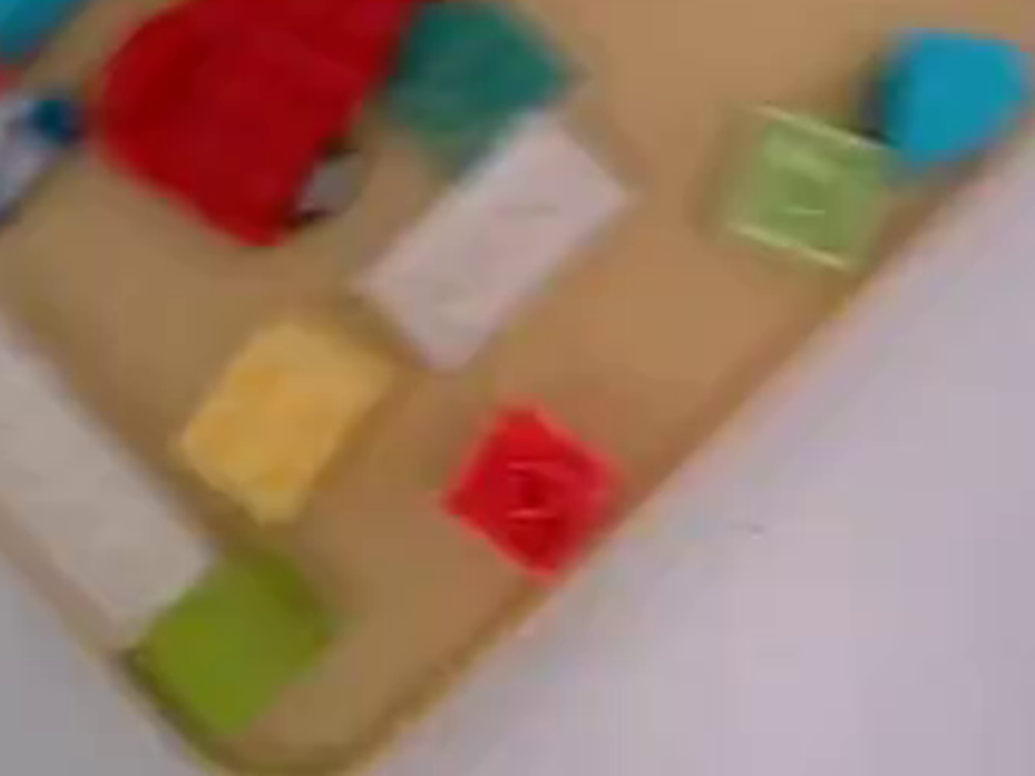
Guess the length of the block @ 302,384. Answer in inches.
1.9 in.
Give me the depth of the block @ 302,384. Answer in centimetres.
29.1 cm.
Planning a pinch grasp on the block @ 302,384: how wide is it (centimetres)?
3.4 cm.
